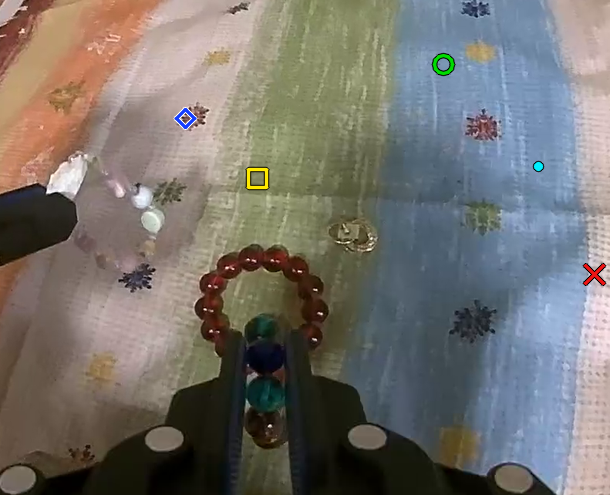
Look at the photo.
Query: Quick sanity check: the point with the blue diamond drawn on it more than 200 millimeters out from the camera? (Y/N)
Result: Y
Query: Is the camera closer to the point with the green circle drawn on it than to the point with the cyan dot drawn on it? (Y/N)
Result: N
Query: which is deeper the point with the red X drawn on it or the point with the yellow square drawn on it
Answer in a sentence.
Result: Out of the point with the red X drawn on it and the point with the yellow square drawn on it, the one further from the camera is the point with the yellow square drawn on it.
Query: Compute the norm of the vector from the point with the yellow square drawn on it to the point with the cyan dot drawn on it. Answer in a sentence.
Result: A straight line from the point with the yellow square drawn on it to the point with the cyan dot drawn on it would be 165 millimeters long.
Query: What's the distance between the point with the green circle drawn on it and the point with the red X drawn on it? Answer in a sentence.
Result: The point with the green circle drawn on it and the point with the red X drawn on it are 164 millimeters apart.
